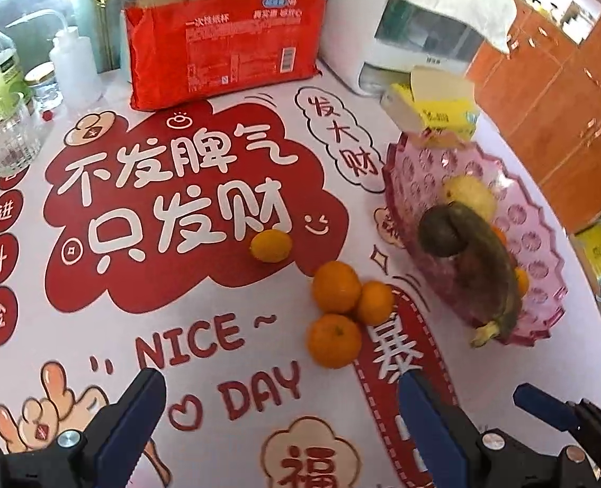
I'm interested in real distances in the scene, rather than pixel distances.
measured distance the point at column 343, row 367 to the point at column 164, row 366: 15.4 cm.
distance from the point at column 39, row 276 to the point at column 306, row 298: 26.7 cm.
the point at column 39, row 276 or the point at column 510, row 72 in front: The point at column 39, row 276.
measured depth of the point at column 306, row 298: 29.6 cm.
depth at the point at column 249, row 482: 20.2 cm.
